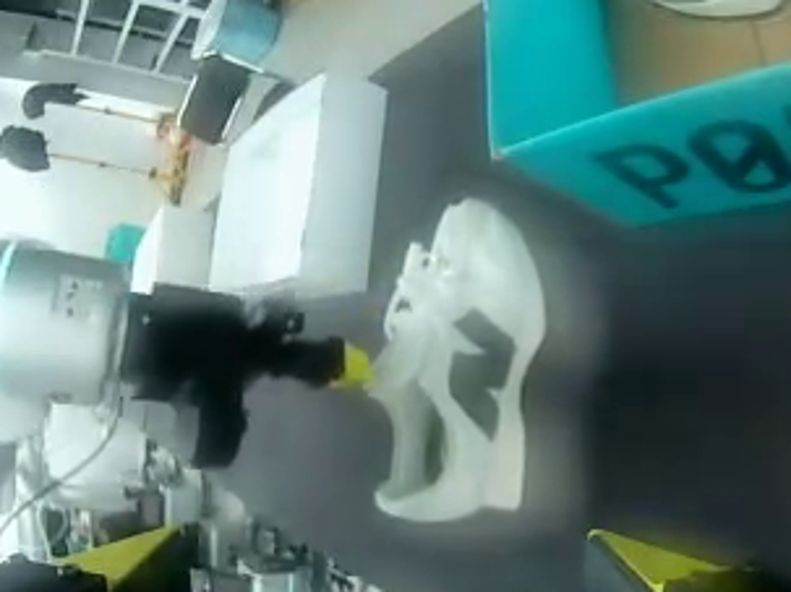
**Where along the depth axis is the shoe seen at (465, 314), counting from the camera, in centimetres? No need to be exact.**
about 46 centimetres

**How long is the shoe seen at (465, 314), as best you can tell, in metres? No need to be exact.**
about 0.28 metres

